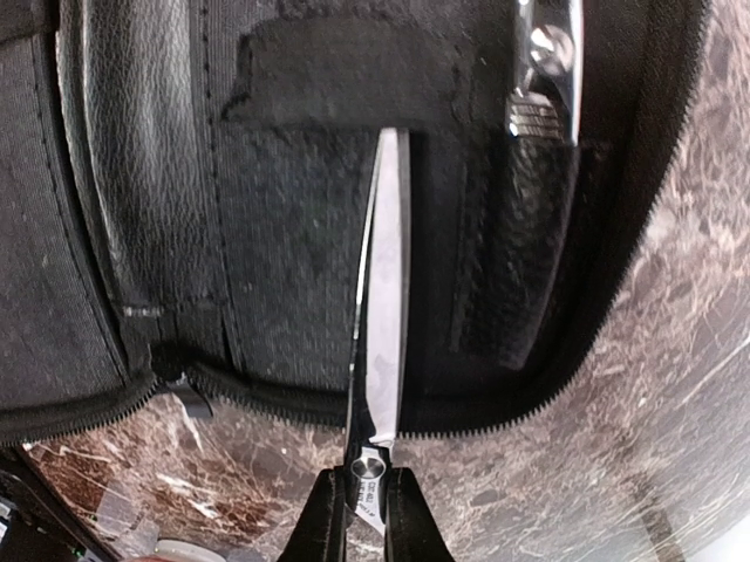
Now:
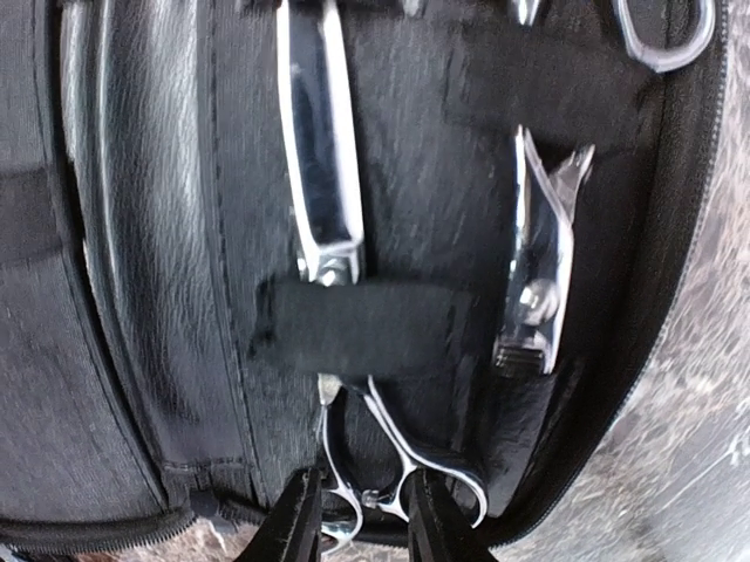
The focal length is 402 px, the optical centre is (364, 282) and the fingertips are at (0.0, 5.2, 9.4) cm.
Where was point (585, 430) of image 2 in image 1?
[611, 254]
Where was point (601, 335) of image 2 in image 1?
[620, 122]
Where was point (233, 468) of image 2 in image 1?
[203, 310]
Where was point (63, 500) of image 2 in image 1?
[16, 376]
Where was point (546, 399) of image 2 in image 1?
[570, 191]
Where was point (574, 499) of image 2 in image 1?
[595, 371]
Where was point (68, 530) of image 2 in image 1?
[21, 417]
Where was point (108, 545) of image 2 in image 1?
[62, 429]
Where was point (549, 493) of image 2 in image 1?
[575, 345]
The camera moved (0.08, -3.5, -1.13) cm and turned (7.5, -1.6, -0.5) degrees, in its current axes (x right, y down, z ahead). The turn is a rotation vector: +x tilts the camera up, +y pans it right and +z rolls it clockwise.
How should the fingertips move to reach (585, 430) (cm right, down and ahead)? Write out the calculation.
Same point in image 1: (611, 254)
Lens distortion: too large to triangulate
Depth by eye ~ 8.3 cm
Right of the camera ~ 5.4 cm
Down from the camera ~ 3.6 cm
Offset = (right, down, depth) - fingertips = (5.4, 3.6, 8.3) - (0.0, 5.2, 9.4) = (5.4, -1.6, -1.1) cm
Between the fingers? no
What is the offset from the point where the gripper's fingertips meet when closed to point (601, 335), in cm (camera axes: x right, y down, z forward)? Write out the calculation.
Same point in image 1: (620, 122)
Lens distortion: too large to triangulate
Depth by eye ~ 7.9 cm
Right of the camera ~ 5.3 cm
Down from the camera ~ 1.2 cm
Offset = (right, down, depth) - fingertips = (5.3, 1.2, 7.9) - (0.0, 5.2, 9.4) = (5.3, -4.0, -1.5) cm
Between the fingers? no
